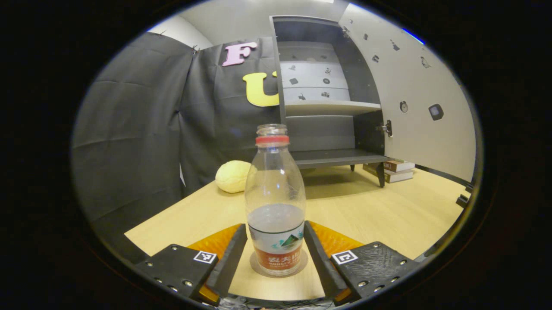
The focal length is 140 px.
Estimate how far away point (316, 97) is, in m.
0.607
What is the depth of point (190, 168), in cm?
81.7
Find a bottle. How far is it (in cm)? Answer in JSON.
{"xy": [274, 186], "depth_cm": 10.7}
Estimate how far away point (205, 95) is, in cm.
74.3
